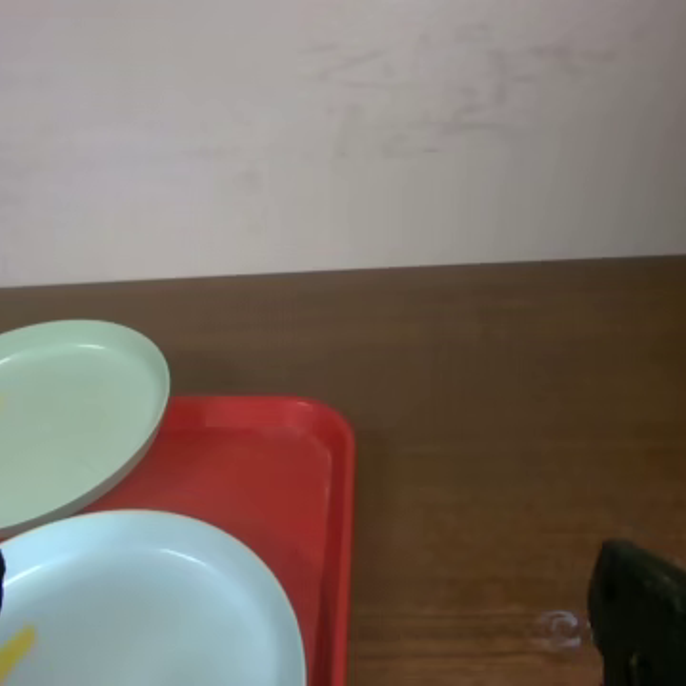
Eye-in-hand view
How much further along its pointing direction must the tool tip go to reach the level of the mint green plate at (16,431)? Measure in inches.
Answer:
10.6 in
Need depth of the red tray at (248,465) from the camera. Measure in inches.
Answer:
14.7 in
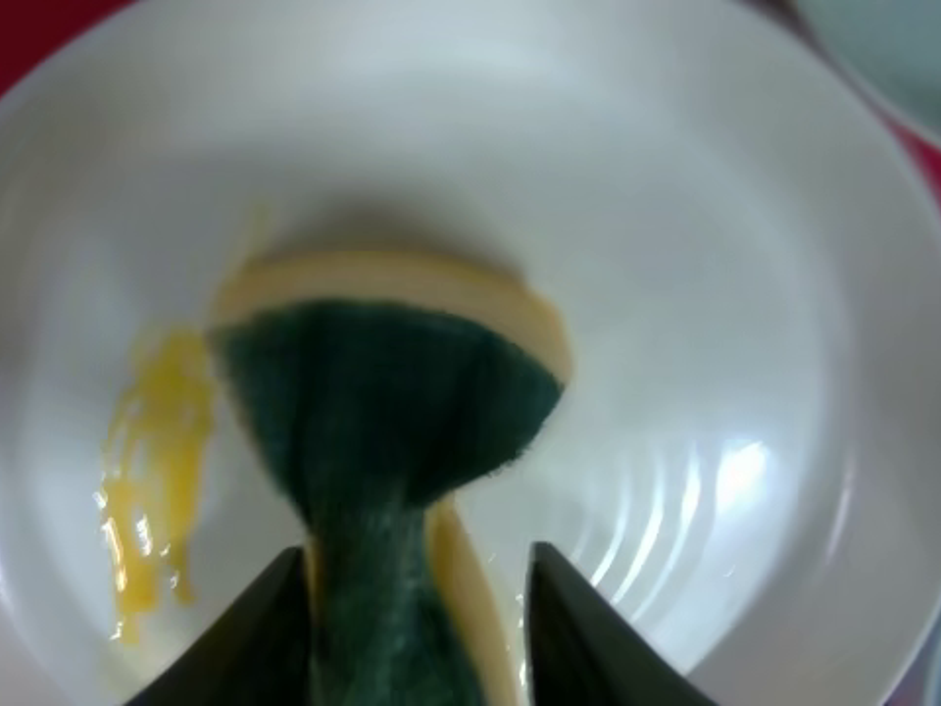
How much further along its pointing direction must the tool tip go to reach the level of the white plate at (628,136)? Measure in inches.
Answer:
1.7 in
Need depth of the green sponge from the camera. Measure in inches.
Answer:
3.2 in
